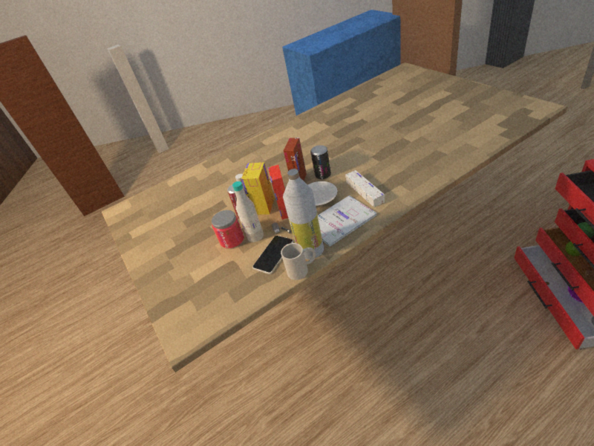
- Of the can at (321,162) and the mug at (296,264), which sits deeper in the scene?
= can
- Of the box at (278,189) and point (322,334), which sits deeper in the scene?
= point (322,334)
- Of point (346,75) and point (316,192), which sits deeper in the scene?
= point (346,75)
- Of the plate at (323,192) and point (307,307), which sits deeper in the scene?
= point (307,307)
- Of point (309,290) and point (240,201), which sits deeper in the scene?
= point (309,290)
- Find the real distance, not the image one, between the plate at (323,192) and the can at (321,162). (in meters) Just the number.
= 0.1
